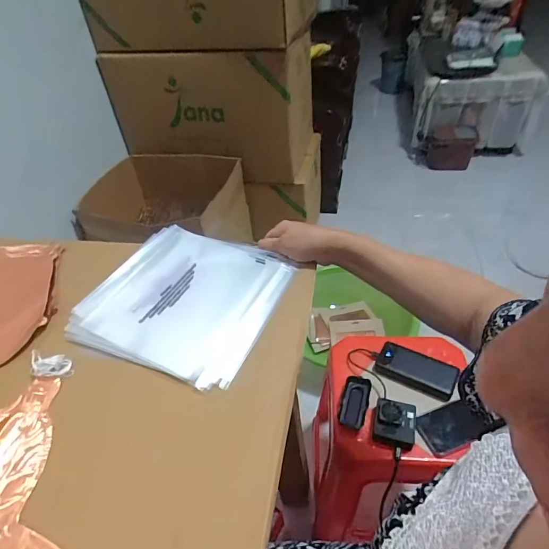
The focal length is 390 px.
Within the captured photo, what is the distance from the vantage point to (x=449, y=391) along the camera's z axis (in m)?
0.765

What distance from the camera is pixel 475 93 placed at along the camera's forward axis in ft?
7.198

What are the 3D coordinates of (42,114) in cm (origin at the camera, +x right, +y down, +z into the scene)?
(-79.7, -55.0, 133.1)

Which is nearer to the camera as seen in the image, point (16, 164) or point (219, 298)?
point (219, 298)

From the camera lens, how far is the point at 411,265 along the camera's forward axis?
1.608 ft

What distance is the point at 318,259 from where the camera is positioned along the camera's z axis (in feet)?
1.750

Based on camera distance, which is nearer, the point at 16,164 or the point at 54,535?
the point at 54,535

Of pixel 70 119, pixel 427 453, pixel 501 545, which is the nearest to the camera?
pixel 501 545

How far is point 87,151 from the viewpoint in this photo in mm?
1482

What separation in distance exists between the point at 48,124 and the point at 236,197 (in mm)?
704

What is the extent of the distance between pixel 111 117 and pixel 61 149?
26.0 centimetres

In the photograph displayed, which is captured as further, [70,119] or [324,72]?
[324,72]

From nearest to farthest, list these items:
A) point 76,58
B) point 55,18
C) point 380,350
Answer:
point 380,350 < point 55,18 < point 76,58

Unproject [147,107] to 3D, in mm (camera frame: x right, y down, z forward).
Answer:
(-438, -575, 1332)

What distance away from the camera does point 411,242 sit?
243.5 centimetres

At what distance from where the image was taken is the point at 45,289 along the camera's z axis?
1.836ft

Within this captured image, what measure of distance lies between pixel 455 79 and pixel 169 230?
2268 millimetres

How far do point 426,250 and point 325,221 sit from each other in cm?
71.8

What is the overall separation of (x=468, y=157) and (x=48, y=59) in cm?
227.9

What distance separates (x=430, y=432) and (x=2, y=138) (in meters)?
1.598

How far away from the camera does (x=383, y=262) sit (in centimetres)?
50.5

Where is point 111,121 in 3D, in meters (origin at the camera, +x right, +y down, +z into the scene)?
(-0.584, -0.549, 1.388)

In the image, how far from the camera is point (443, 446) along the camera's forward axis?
687 mm
